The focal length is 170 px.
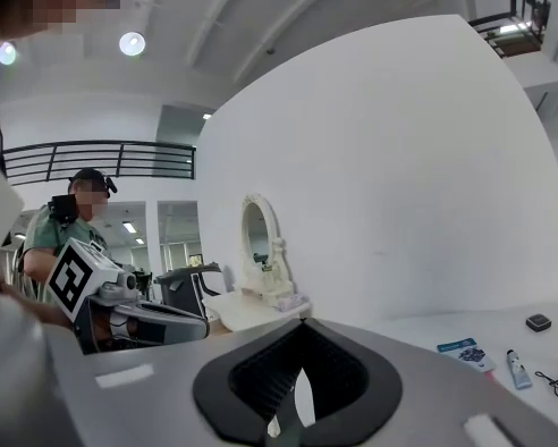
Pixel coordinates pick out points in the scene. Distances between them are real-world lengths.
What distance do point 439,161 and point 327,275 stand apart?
746mm

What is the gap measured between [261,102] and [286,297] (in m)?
1.614

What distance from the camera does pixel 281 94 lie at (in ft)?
3.883

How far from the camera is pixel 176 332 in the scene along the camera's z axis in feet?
0.507

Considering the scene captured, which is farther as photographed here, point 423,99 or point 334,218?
point 334,218

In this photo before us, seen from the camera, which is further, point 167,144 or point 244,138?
point 167,144

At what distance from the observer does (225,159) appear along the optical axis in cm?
205.5

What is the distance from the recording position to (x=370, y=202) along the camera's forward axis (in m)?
0.684

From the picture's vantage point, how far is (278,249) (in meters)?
1.150

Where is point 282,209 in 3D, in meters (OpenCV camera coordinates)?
(0.026, -0.098, 1.176)

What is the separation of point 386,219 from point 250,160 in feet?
4.210

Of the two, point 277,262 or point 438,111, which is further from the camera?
point 277,262

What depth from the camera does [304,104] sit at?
0.997 metres

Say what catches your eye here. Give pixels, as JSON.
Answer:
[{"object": "blue packet", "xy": [467, 353]}, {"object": "tube", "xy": [516, 367]}]

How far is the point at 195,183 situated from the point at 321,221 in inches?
131.58

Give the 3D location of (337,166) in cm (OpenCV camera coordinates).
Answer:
(28.8, -29.6, 82.0)

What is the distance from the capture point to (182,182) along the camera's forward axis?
345.7 cm

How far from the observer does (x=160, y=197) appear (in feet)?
10.239
